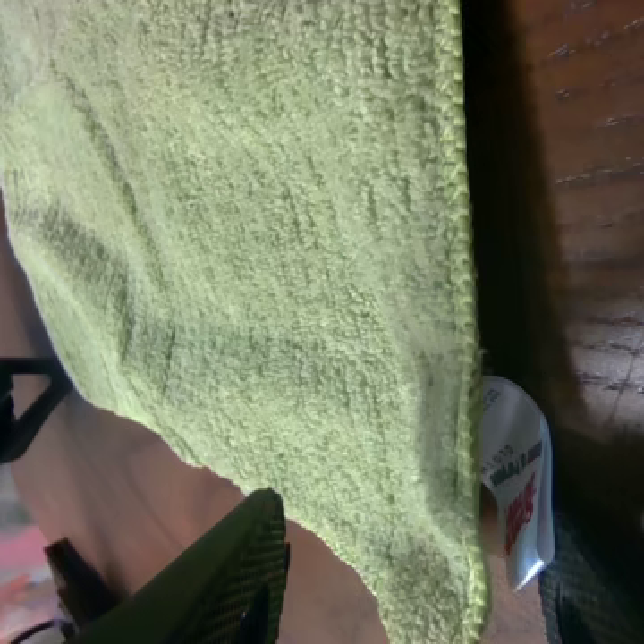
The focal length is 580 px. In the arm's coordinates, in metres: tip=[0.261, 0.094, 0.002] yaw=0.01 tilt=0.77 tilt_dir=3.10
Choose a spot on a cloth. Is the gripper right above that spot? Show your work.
Cloth: at (222, 133)
Where the gripper would land: (426, 516)
Gap right in the image ≈ -0.065 m
Gap up in the image ≈ 0.058 m
Image right, in the arm's axes = (cos(yaw), sin(yaw)) = (cos(0.01), sin(0.01)) = (1.000, 0.010)
Image up, in the arm's axes = (-sin(yaw), cos(yaw)) = (-0.010, 1.000)
Move = gap right × image right + gap up × image up = -0.065 × (1.000, 0.010) + 0.058 × (-0.010, 1.000) = (-0.066, 0.057) m
New position = tip + move = (0.261, 0.094) + (-0.066, 0.057) = (0.195, 0.151) m
Length of the move = √((-0.066)² + 0.057²) = 0.087 m
Lined up (within 0.02 m)? 0.087 ≥ 0.02, so no
